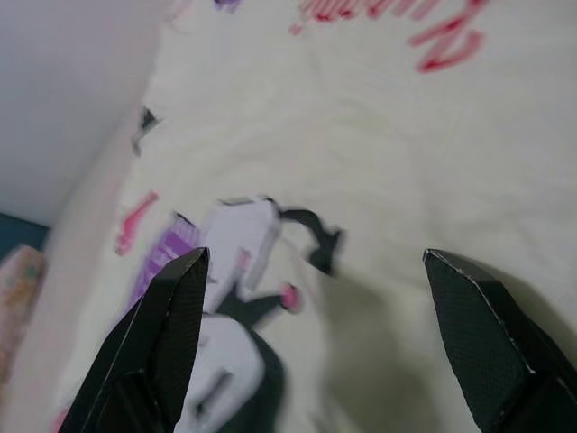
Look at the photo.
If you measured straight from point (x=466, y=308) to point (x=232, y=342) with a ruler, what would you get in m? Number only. 0.112
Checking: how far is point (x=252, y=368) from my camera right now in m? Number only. 0.151
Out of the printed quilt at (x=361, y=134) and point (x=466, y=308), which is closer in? point (x=466, y=308)
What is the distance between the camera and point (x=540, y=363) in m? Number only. 0.066
